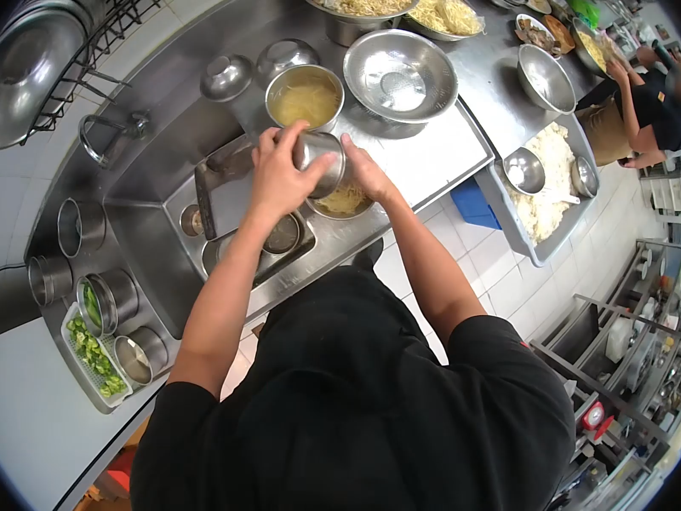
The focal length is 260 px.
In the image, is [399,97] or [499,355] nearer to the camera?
[499,355]

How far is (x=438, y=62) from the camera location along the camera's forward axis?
0.47m

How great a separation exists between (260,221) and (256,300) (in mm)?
337

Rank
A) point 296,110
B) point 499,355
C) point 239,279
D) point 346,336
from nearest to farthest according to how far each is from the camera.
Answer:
point 499,355 → point 346,336 → point 239,279 → point 296,110

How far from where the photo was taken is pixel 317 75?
459mm

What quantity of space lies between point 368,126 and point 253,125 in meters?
0.28

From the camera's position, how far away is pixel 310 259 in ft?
1.94

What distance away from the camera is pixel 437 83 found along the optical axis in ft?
1.65

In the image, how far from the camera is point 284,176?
0.34 meters

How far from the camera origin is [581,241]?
1461mm

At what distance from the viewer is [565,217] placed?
0.74 m

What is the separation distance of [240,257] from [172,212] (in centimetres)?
80.3

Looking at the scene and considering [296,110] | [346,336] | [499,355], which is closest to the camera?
[499,355]

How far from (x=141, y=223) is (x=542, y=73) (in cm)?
157.6

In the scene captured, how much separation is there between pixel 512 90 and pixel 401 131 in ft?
1.37

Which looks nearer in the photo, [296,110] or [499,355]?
[499,355]

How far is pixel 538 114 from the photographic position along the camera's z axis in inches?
22.48

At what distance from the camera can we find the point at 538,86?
517mm

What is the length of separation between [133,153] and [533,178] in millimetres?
1236

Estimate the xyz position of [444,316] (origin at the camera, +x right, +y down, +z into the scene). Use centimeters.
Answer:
(16.3, 9.8, 38.3)

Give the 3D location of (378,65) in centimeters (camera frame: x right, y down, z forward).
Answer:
(9.4, -46.2, 51.3)

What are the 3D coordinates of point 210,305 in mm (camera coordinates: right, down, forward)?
(-173, 68, 315)
